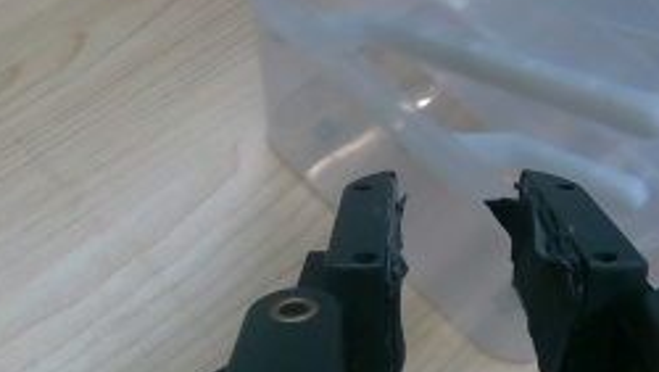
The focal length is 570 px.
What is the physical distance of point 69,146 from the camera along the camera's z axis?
10.78 inches

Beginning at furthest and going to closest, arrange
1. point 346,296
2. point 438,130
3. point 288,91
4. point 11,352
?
point 288,91 → point 11,352 → point 438,130 → point 346,296

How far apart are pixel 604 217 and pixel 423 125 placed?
3.15 inches

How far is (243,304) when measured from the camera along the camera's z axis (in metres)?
0.240

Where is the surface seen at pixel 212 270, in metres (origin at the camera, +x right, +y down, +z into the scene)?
(-0.048, 0.036, 0.247)

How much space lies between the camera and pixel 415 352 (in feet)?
0.761

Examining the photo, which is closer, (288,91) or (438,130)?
(438,130)

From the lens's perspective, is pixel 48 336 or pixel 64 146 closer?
pixel 48 336

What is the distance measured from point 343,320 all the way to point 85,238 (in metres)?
0.201

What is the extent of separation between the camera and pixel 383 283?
0.084m

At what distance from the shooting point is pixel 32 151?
0.272 meters

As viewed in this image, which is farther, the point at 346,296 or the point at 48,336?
the point at 48,336

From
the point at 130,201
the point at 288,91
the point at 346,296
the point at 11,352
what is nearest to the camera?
the point at 346,296

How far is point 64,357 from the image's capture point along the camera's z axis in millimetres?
228

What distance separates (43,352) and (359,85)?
15.8cm

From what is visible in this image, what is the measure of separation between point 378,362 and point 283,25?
5.24 inches

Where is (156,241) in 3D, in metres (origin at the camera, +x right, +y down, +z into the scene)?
(-0.071, 0.024, 0.253)

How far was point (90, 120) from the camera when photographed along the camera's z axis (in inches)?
11.07

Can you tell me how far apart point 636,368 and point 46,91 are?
283 mm

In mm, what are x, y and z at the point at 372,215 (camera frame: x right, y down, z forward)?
(8, 5, 102)

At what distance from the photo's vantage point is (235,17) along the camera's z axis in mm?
317

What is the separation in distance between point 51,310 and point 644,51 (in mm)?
323

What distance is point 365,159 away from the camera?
0.275 m
